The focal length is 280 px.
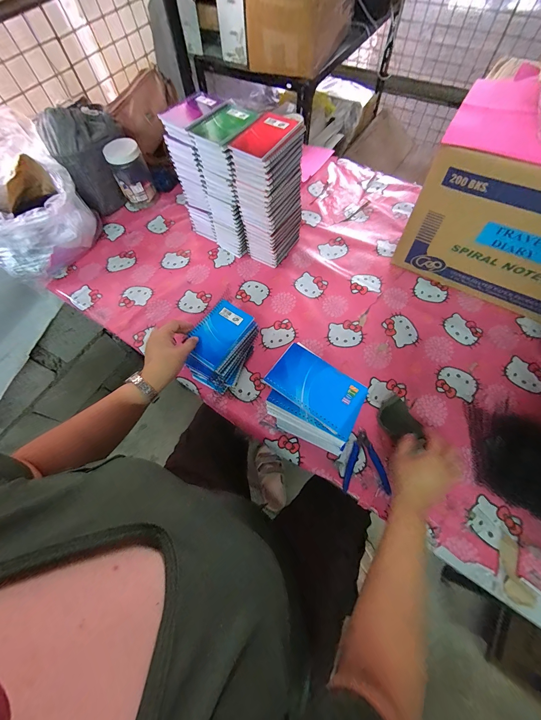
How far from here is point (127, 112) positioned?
86.4 centimetres

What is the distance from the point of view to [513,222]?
51.8 centimetres

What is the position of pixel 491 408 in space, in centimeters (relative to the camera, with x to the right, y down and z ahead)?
(44.4, 9.7, 56.2)

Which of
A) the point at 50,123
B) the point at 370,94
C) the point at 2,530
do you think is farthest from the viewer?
the point at 370,94

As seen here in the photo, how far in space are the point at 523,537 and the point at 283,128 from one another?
33.76 inches

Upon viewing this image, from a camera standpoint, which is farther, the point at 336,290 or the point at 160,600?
the point at 336,290

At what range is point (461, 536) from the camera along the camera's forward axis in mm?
470

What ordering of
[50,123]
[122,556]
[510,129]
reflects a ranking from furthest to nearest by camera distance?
[50,123] → [510,129] → [122,556]

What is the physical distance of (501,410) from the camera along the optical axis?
1.831ft

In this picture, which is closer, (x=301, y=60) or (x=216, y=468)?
(x=216, y=468)

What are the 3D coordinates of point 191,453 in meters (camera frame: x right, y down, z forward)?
(-0.180, 0.215, 0.640)

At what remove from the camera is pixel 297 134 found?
54.0 centimetres

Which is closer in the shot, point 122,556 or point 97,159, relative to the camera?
point 122,556

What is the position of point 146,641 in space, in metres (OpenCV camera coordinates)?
(-0.080, 0.182, 0.181)

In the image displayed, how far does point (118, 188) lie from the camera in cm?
84.5

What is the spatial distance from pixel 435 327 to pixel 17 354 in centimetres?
125.6

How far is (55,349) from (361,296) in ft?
3.55

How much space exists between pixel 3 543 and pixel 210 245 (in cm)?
77.2

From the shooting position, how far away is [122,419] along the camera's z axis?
444 mm

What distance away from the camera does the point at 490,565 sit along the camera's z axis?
17.78 inches

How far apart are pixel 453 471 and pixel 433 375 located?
0.23 metres

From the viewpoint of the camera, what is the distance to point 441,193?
542 mm

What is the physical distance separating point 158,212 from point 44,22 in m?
0.48
